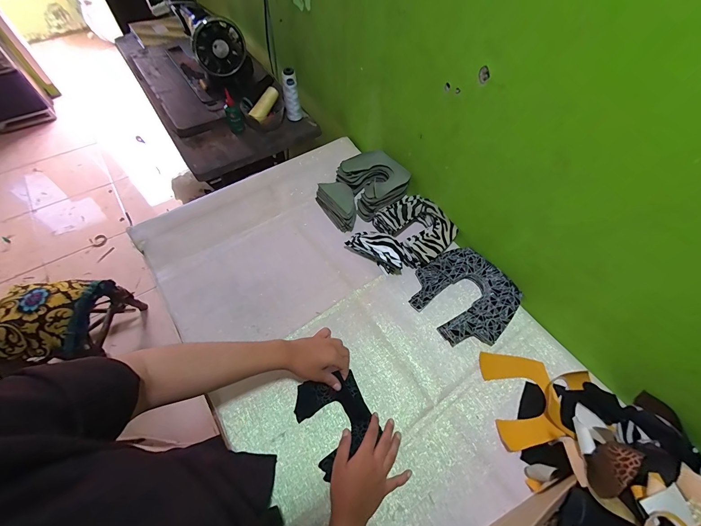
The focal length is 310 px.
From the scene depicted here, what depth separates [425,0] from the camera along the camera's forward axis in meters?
0.513

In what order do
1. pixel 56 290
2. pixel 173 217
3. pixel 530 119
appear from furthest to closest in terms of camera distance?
pixel 56 290 > pixel 173 217 > pixel 530 119

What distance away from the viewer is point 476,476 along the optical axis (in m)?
0.489

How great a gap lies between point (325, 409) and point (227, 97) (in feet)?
2.764

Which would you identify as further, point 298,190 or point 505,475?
point 298,190

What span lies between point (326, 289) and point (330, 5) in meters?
0.685

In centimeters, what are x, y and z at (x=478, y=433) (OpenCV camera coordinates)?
(21.6, 28.7, 52.0)

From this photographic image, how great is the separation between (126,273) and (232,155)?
1.091m

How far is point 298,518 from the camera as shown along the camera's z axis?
0.454 m

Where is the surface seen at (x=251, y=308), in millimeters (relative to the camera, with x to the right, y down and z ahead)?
(-204, 94, 633)

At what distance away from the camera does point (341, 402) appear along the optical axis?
1.775ft

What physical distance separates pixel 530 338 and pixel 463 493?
30.7 cm

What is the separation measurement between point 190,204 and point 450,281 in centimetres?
64.5

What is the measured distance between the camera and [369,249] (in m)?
0.661

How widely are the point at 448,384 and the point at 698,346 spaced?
1.125 ft

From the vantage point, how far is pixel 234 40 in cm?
85.9

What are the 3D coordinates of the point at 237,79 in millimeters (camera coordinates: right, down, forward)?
(-337, -549, 923)

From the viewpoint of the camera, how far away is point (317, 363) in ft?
1.618

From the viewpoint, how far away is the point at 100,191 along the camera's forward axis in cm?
179.8

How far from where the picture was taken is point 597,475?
388mm

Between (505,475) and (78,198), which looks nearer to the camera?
(505,475)

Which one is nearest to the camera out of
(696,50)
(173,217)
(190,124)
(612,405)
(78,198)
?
(696,50)

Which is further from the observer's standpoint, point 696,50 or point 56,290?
point 56,290
